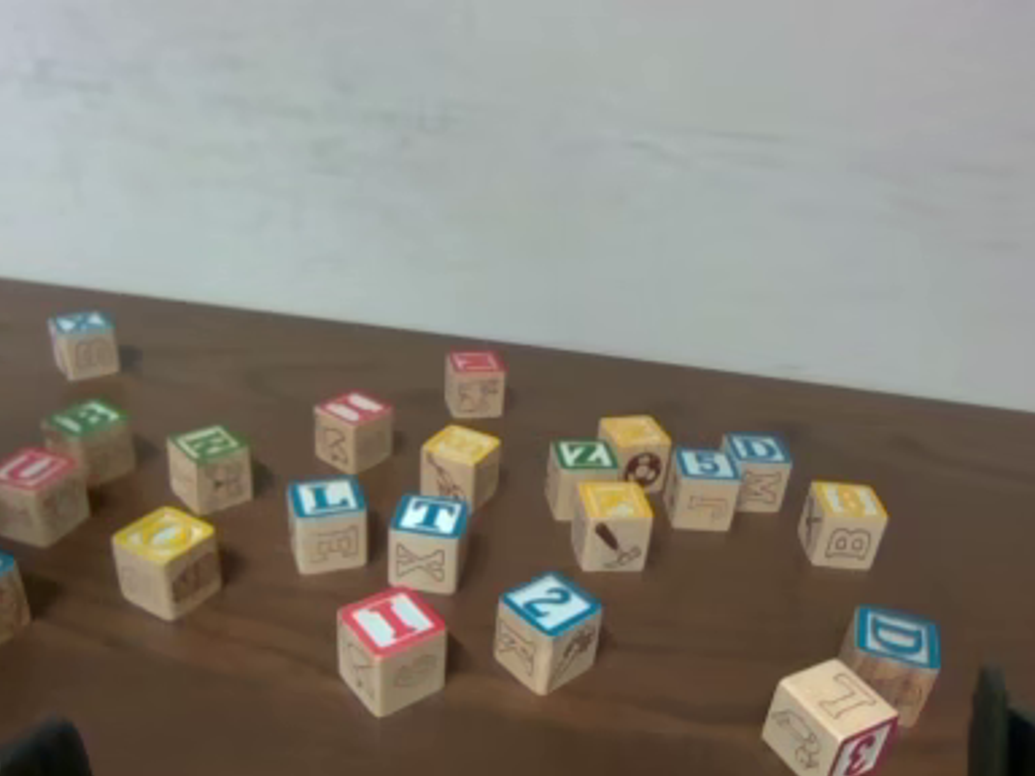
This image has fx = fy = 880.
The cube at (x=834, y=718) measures 4.5 centimetres across.
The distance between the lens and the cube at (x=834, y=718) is 29.7 centimetres.
